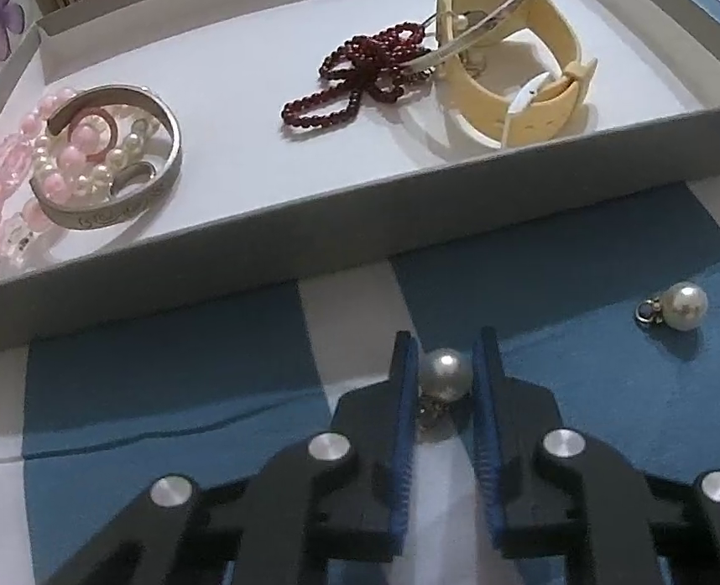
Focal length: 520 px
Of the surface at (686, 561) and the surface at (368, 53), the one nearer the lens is the surface at (686, 561).
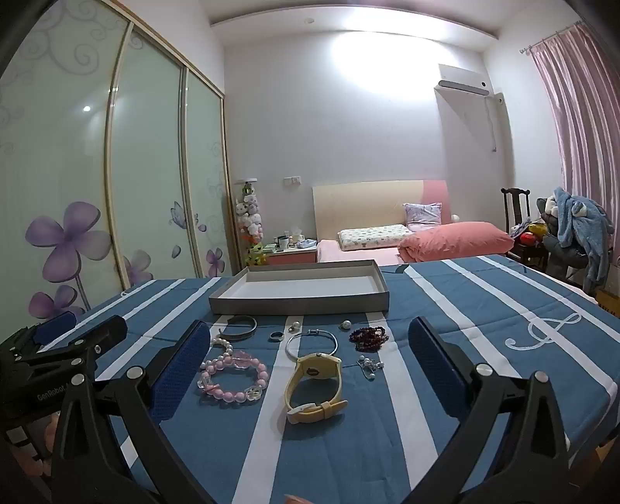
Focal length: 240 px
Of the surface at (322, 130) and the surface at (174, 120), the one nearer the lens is the surface at (174, 120).
